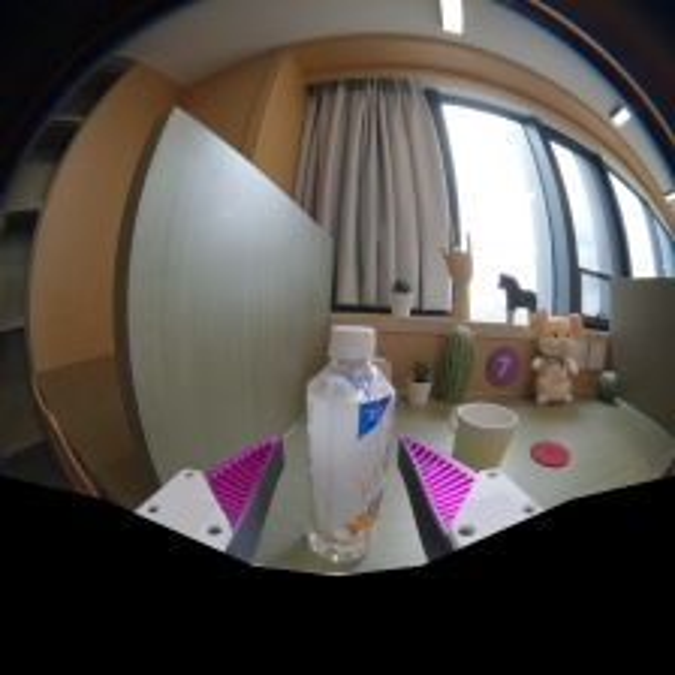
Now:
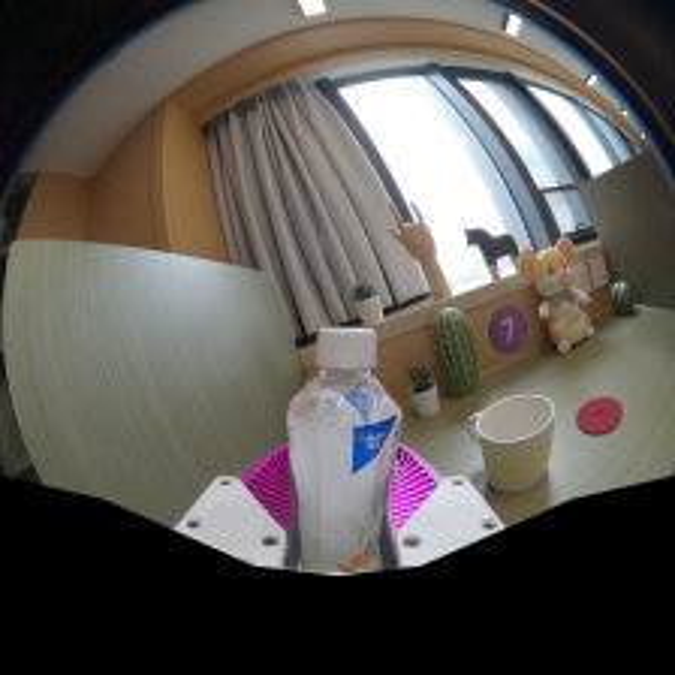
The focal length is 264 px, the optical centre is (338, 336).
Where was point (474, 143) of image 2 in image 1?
[540, 202]
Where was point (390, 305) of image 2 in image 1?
[415, 308]
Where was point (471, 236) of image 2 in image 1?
[503, 280]
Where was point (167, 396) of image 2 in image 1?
[253, 300]
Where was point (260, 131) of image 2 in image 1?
[361, 112]
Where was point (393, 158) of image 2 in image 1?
[465, 186]
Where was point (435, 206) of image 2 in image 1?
[484, 242]
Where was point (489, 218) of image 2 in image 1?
[526, 272]
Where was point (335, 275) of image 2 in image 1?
[379, 264]
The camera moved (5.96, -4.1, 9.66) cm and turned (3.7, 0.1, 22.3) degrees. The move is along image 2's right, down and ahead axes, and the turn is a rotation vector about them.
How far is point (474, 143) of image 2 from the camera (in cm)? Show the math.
In image 1: (540, 202)
Lens distortion: too large to triangulate
Depth by eye ≈ 101.8 cm
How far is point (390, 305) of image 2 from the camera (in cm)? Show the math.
In image 1: (415, 308)
Lens distortion: small
Corrected for the turn = (415, 308) rotated by (-3.7, -0.1, -22.3) degrees = (401, 298)
Disparity in x = 401 − 390 = 11 px
Pixels from centre = 401 − 338 = 63 px
Depth = (focal length × move right − pixels from centre × move ahead) ÷ disparity = (264 × 5.96 − 63 × 9.66) ÷ 11 = (1573.44 − 608.58) ÷ 11 = 964.86 ÷ 11 = 87.7 cm
